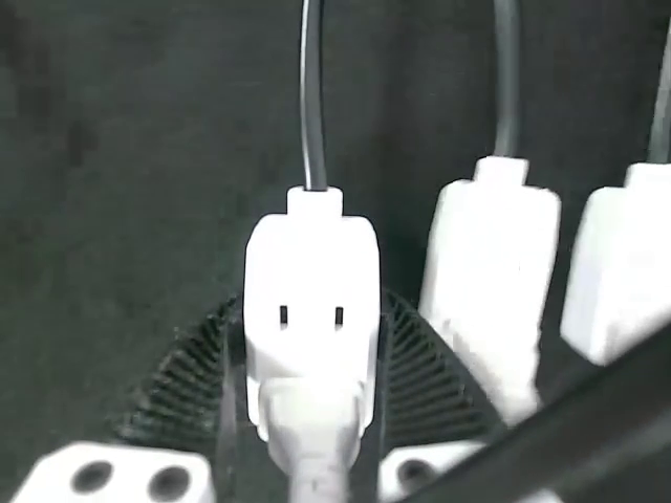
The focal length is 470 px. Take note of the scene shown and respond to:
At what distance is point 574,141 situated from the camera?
14.7 cm

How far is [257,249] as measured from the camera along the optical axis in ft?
0.366

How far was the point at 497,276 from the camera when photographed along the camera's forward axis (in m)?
0.117

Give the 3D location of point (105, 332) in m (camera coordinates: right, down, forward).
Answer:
(-0.069, 0.027, 0.148)

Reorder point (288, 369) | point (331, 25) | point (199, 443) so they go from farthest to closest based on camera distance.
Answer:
point (331, 25)
point (288, 369)
point (199, 443)

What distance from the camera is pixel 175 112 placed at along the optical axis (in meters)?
0.133

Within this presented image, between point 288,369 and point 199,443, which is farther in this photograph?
point 288,369

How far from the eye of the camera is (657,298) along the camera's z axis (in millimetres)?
135

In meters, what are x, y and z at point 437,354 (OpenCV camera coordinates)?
(0.023, 0.024, 0.103)

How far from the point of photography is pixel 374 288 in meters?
0.111

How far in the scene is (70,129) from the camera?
133mm

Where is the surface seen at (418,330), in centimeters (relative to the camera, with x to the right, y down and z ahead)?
(2.1, 2.0, 11.0)

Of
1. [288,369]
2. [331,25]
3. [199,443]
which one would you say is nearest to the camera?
[199,443]

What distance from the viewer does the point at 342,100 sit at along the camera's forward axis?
135mm

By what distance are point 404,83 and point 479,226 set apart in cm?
4.9

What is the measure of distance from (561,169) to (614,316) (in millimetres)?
47

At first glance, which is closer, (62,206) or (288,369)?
(288,369)

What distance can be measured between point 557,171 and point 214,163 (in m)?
0.105

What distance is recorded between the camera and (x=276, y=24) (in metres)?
0.129

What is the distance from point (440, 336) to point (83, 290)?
0.348ft

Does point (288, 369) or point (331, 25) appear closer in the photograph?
point (288, 369)

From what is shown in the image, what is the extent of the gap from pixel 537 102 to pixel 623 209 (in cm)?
4.0

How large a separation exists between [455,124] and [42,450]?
0.549ft
